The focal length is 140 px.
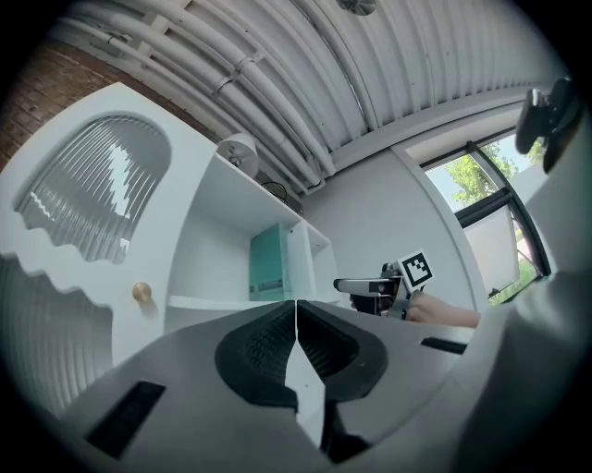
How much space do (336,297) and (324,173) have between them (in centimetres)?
108.6

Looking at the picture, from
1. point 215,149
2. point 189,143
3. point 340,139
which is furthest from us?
point 340,139

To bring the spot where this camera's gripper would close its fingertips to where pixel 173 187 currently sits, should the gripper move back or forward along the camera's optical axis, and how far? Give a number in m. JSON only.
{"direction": "forward", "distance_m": 0.054}

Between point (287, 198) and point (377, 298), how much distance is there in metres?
1.122

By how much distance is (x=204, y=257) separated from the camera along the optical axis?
1.351 ft

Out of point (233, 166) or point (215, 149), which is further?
point (233, 166)

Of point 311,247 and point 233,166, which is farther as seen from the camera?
point 311,247

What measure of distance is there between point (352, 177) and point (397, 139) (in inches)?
22.35

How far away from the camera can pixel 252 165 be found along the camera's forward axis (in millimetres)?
557

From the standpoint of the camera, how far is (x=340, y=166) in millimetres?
1241

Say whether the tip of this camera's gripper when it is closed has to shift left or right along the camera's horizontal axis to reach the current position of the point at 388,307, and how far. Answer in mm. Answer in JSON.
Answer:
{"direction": "right", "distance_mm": 173}

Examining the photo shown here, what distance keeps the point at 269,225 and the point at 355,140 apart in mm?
1295

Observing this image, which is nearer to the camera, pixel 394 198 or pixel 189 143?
pixel 189 143

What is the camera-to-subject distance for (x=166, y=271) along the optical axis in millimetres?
128

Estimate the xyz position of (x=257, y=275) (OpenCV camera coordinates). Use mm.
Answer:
(-128, 139, 461)

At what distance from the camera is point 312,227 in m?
0.618

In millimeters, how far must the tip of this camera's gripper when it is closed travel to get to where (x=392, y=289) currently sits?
216

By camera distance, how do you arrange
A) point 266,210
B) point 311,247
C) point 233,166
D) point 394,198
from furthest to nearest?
point 394,198 → point 311,247 → point 266,210 → point 233,166

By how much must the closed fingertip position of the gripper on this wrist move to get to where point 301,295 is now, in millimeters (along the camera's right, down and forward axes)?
(13, 147, 335)

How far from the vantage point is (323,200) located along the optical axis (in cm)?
132.9

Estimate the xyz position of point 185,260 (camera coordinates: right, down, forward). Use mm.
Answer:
(-330, 75, 356)

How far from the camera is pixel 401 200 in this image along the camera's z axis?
889mm

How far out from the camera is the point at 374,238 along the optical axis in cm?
93.5

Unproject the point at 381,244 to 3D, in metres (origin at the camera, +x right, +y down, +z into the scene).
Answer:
(0.611, 0.063, 0.891)

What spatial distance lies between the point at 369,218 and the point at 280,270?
2.937 ft

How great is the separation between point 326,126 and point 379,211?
904 mm

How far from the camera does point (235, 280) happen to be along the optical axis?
474 mm
